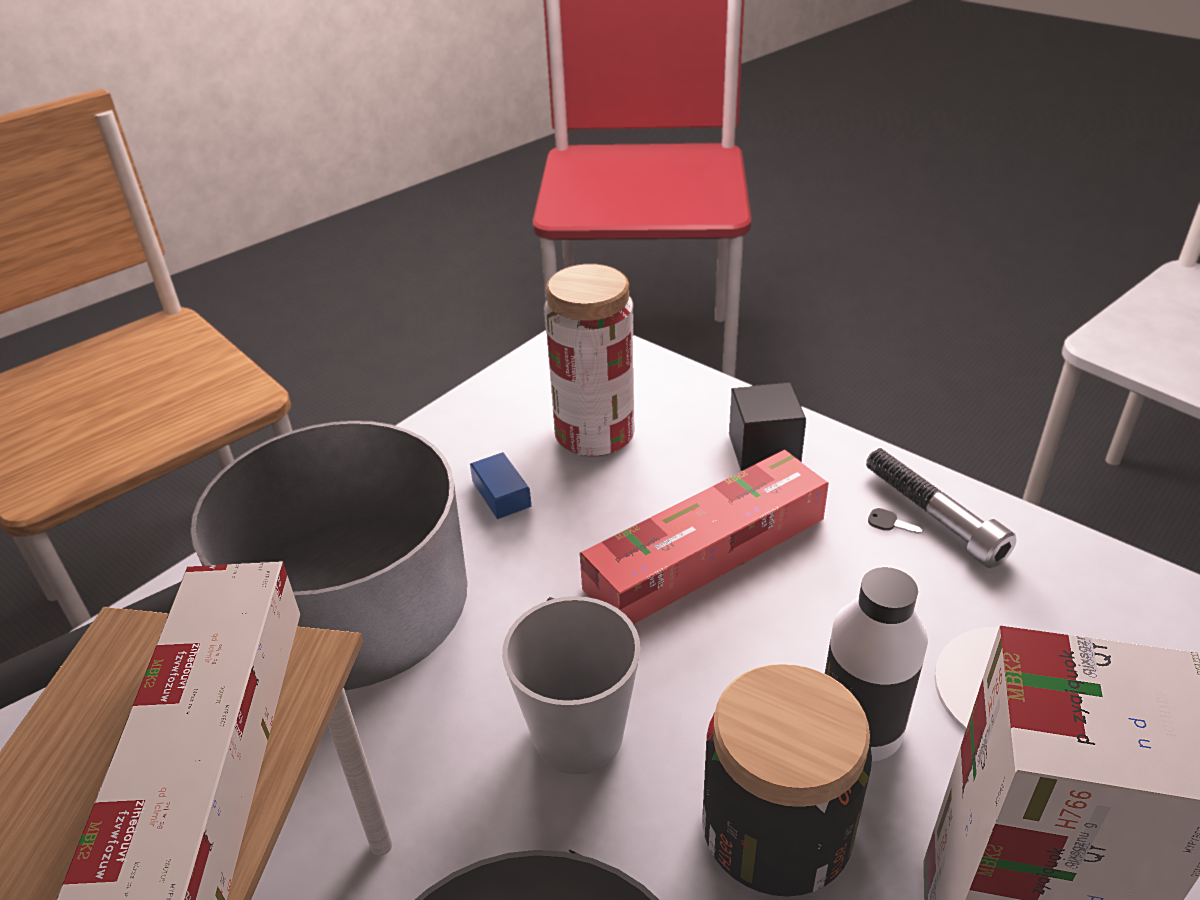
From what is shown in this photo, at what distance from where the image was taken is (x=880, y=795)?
1.911 feet

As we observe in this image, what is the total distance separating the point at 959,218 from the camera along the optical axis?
294.9 centimetres

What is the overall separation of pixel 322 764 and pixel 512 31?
3.072 m

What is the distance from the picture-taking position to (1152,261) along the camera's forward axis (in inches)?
106.83

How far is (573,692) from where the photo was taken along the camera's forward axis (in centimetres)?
63.5

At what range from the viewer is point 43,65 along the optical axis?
7.894ft

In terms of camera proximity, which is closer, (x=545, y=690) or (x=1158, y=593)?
(x=545, y=690)

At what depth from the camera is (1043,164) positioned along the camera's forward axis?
3.218 meters

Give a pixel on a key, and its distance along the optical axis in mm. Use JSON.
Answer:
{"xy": [889, 521], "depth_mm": 756}

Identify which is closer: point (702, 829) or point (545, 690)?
point (702, 829)

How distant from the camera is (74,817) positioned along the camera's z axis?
40.7 cm

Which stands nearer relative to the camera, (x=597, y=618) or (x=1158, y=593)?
(x=597, y=618)

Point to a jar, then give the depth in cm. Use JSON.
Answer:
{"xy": [591, 359], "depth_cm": 76.4}

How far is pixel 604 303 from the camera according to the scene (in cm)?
74.0

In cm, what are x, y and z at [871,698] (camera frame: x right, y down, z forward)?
(15.3, 14.0, 56.3)

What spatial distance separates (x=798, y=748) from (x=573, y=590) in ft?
0.840

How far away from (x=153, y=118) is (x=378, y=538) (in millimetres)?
2323

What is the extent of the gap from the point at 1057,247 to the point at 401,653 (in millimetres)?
2653

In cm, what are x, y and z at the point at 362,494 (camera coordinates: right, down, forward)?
(-18.1, 3.4, 76.3)
